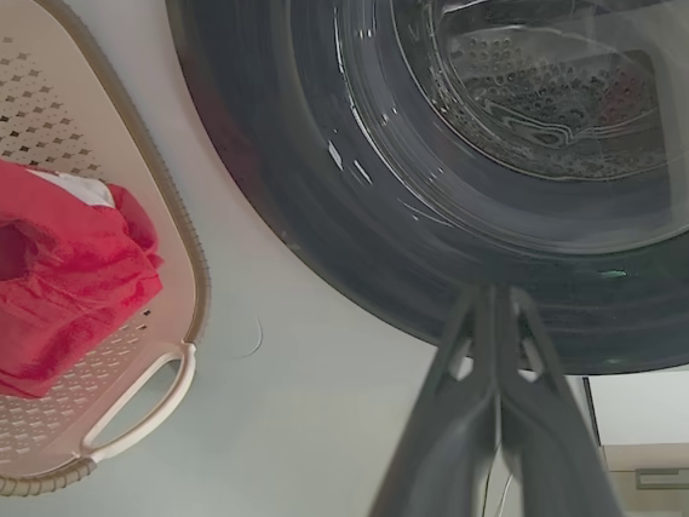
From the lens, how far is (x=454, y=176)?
0.446 meters

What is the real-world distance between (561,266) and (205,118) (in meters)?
0.274

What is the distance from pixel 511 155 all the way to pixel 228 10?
21.8cm

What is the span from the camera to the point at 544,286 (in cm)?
42.7

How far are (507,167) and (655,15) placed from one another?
0.151 meters

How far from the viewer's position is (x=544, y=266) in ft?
1.410

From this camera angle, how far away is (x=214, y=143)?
437 millimetres

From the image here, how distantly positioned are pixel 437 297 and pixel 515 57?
18.5 cm

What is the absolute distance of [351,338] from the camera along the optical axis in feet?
1.805

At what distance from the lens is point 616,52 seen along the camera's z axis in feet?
1.247

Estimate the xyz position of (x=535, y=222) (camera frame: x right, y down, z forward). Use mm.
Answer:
(148, -28, 442)

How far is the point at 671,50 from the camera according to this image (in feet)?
1.186

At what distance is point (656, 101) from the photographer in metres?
0.381

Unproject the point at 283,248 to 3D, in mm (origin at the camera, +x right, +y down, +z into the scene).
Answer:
(-47, -8, 513)

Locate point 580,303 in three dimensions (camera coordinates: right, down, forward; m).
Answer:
(0.176, 0.035, 0.419)

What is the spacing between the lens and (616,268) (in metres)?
0.410
